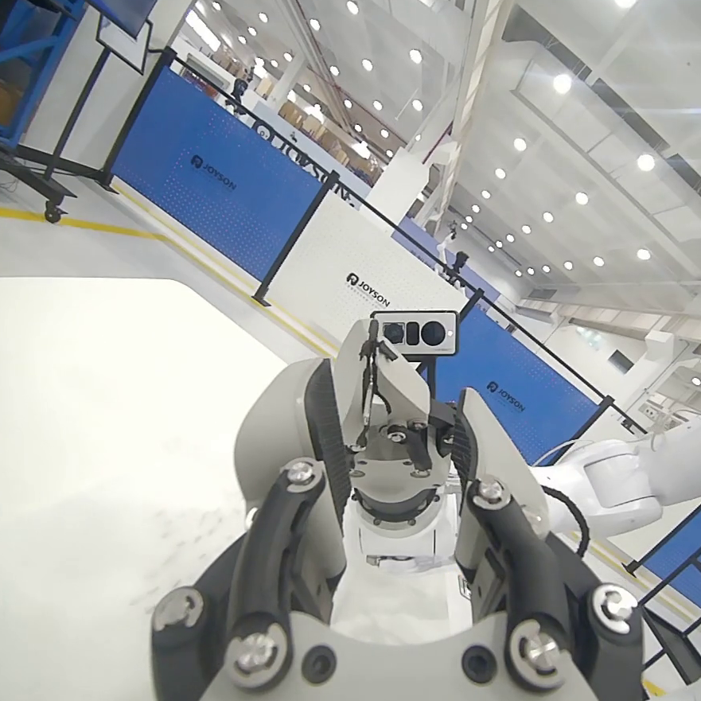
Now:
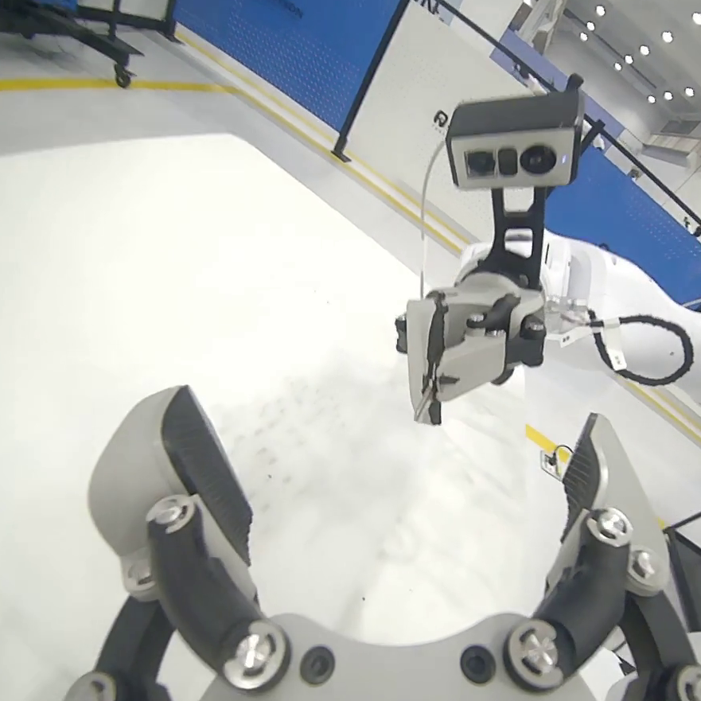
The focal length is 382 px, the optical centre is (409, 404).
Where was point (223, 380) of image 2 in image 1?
[165, 490]
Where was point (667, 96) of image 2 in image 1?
[530, 271]
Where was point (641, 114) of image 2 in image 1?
[512, 283]
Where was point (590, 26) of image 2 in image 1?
[468, 219]
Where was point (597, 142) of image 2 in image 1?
[479, 305]
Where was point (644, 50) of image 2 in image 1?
[510, 238]
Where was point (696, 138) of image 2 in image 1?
[555, 302]
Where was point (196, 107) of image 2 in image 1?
[124, 247]
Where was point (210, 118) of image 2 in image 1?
[137, 258]
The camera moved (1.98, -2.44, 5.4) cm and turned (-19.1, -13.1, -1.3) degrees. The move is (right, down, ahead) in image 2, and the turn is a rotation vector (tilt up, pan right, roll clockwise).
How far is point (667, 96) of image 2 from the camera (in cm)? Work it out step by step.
In image 1: (530, 271)
Lens distortion: too large to triangulate
Depth ≈ 557.2 cm
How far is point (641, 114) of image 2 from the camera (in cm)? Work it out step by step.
In image 1: (512, 283)
Lens distortion: too large to triangulate
Depth ≈ 579.6 cm
